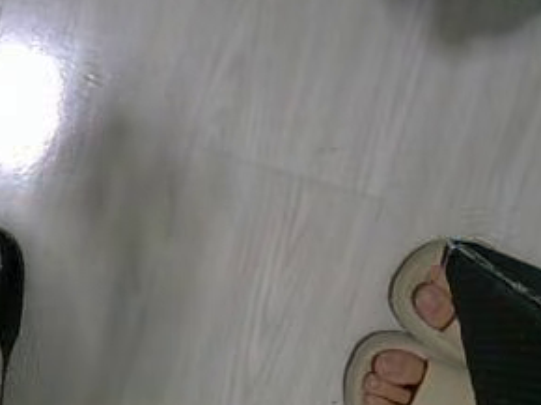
<question>Compute the depth of point (x=476, y=374) in camera coordinates. Answer in cm. No need to be exact. Leave out the unit.</question>
<answer>11</answer>
<question>What's the z-distance of point (x=66, y=293) from the camera, in cm? No need to be exact. Leave out the unit.</question>
<answer>61</answer>
<question>Is point (x=513, y=400) less than 15 cm out from the lens?</question>
<answer>yep</answer>
<question>Judging by depth only, is point (x=523, y=174) nearer to the viewer than point (x=90, y=19)?</question>
<answer>nope</answer>
<question>does point (x=383, y=282) sit further than 30 cm away from the lens</question>
<answer>yep</answer>
<question>What's the camera depth reading for point (x=471, y=116), in cm? No need to be exact. Leave out the unit.</question>
<answer>71</answer>
